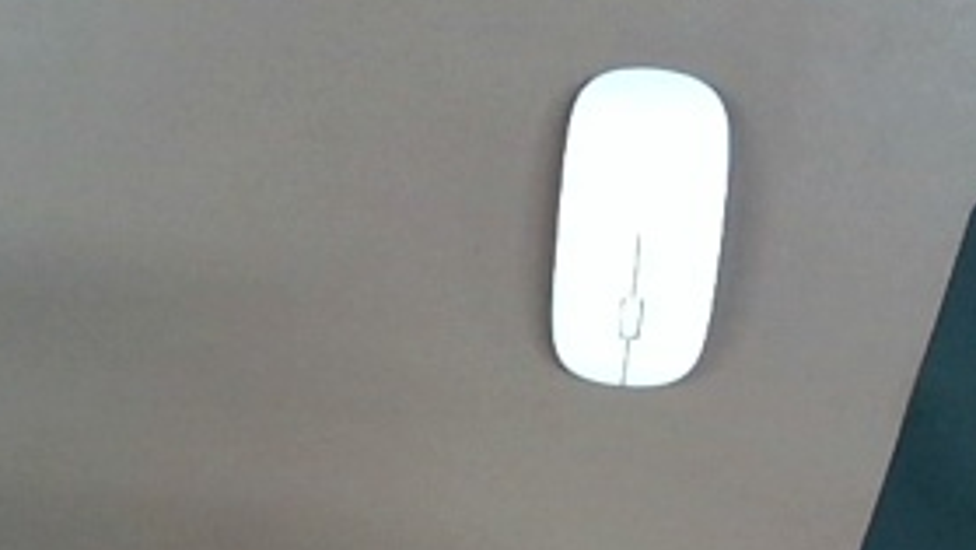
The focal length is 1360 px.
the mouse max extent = 11.4 cm
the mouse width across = 5.8 cm
